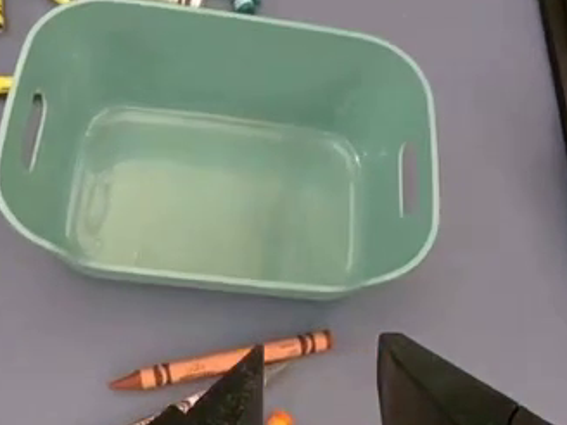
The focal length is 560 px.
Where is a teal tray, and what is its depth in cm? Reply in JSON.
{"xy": [216, 164], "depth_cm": 26.1}
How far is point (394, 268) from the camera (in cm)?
21.1
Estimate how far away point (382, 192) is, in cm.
24.3
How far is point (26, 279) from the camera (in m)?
0.234
